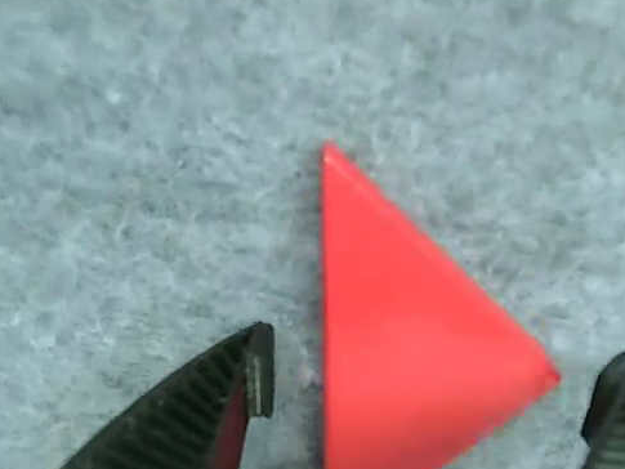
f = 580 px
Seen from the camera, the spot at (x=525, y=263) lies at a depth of 116 mm.
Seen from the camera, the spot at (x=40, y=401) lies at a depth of 130 mm.
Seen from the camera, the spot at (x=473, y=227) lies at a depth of 114 mm.
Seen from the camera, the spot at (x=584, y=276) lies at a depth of 117 mm.
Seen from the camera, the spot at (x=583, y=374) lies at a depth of 126 mm.
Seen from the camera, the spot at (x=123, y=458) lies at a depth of 85 mm.
